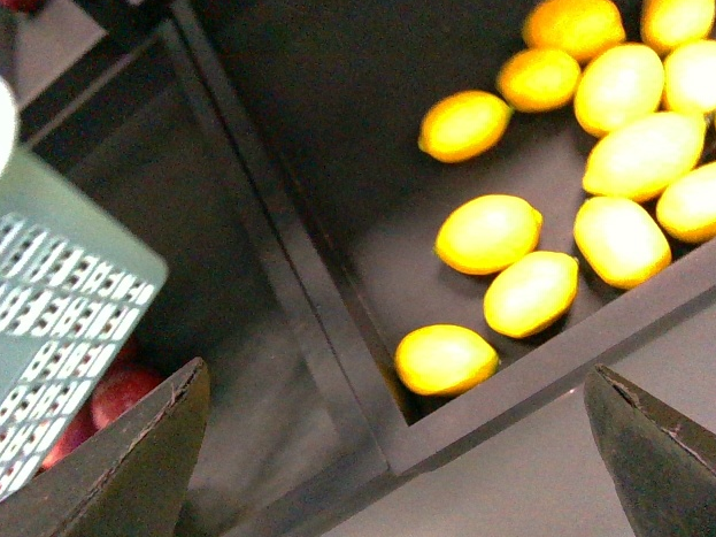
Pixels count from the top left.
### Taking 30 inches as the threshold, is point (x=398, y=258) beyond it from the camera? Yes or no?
No

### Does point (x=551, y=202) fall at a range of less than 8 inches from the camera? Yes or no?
No

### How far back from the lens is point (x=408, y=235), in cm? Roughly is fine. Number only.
47

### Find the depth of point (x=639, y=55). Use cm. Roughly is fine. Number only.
39

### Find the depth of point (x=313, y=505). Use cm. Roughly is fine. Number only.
34

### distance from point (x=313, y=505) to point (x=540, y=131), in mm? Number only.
400

